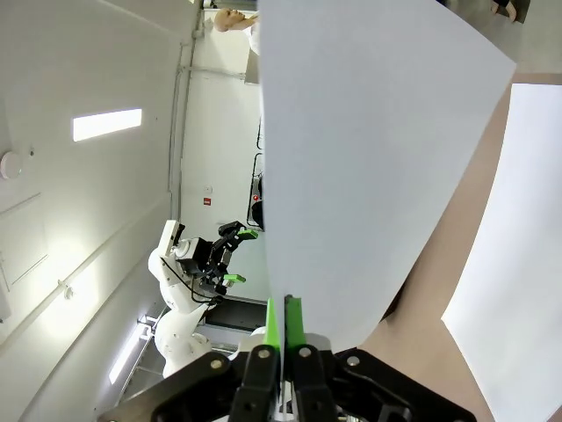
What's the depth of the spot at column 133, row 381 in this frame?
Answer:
About 3.26 m
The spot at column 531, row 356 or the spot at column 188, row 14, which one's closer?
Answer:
The spot at column 531, row 356
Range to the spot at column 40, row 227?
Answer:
About 1.81 m
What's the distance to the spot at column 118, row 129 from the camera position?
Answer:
About 2.77 m
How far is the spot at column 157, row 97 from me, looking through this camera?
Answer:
About 3.49 m
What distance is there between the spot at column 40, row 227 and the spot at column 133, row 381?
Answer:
About 2.41 m
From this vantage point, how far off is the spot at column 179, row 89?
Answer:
About 4.03 m
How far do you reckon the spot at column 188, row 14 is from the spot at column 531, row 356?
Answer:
About 4.75 m
